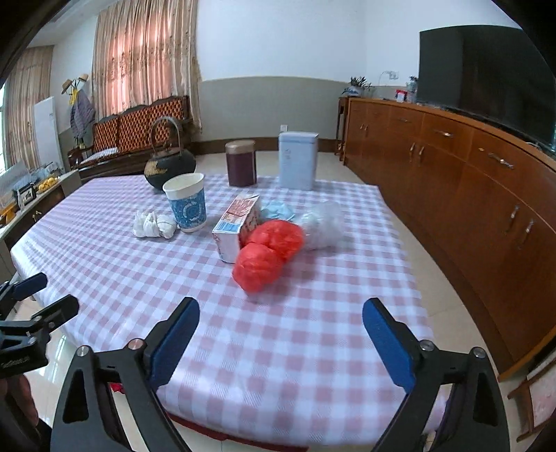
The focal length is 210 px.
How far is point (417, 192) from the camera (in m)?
1.041
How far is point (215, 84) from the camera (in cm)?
195.1
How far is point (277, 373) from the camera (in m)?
0.162
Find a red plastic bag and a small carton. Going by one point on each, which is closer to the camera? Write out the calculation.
Red plastic bag: at (268, 257), depth ≈ 22.4 cm
Small carton: at (236, 223), depth ≈ 26.9 cm
Compare the depths: 22.4 < 26.9
Closer: red plastic bag
